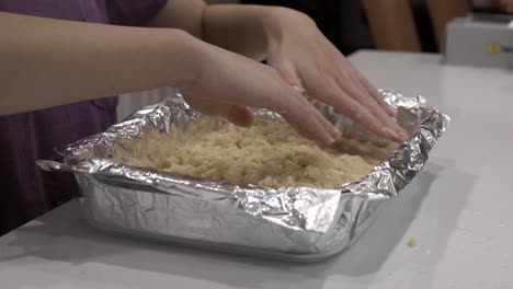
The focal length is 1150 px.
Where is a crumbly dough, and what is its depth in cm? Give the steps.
Pixel: (258, 154)
Edge pixels: (120, 152), (389, 154)
Apparent size = sqrt((389 - 120)^2 + (154 - 152)^2) = 269 px
True size: about 28.1 cm
Distance = focal length * true size / apparent size = 1150 * 28.1 / 269 = 120.1 cm
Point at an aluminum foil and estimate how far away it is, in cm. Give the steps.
Pixel: (236, 203)
Edge pixels: (42, 166), (420, 170)
Apparent size = sqrt((420 - 42)^2 + (170 - 166)^2) = 378 px
True size: about 34.2 cm
Distance = focal length * true size / apparent size = 1150 * 34.2 / 378 = 104.0 cm
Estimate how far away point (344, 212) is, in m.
1.01
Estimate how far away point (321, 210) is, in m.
0.99
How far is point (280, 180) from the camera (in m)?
1.12
